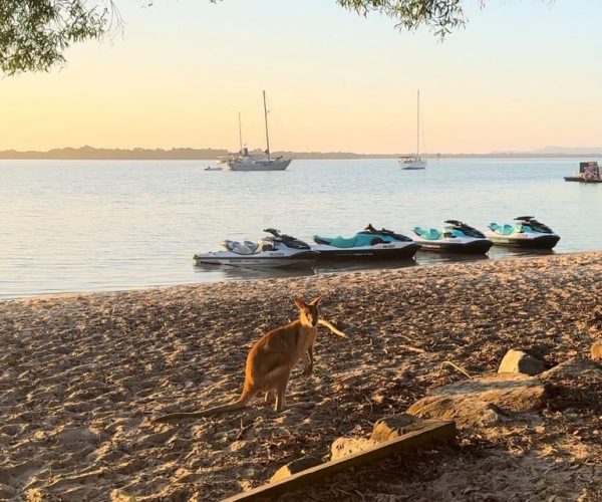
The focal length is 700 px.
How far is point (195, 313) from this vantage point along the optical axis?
12078 mm

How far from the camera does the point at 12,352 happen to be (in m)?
9.28

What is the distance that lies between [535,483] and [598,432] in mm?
1001

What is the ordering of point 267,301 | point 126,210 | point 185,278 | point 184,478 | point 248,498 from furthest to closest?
point 126,210 → point 185,278 → point 267,301 → point 184,478 → point 248,498

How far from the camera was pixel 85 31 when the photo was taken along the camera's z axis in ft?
35.3

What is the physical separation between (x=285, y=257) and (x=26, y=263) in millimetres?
10770

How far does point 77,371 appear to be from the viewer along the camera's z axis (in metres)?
8.07

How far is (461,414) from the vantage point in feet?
17.0

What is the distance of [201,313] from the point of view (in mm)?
12062

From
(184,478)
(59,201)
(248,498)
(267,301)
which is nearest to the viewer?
(248,498)

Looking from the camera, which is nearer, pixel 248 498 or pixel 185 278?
pixel 248 498

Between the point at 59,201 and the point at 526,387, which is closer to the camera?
the point at 526,387

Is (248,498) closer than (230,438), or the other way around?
(248,498)

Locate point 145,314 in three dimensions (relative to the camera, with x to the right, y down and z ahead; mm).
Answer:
(-2727, 1121, 12258)

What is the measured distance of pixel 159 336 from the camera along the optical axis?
33.3ft

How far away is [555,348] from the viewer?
798 centimetres

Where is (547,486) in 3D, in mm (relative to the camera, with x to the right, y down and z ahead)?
(1422, 1359, 4023)

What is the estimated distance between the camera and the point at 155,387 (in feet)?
24.1

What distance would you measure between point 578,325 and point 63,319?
8.31 m

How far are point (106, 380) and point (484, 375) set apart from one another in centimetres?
402

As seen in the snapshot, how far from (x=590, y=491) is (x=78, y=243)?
110 ft

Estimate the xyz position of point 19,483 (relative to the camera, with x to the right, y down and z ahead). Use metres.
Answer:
(-2.01, 1.66, 4.98)

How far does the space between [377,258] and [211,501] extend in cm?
2239
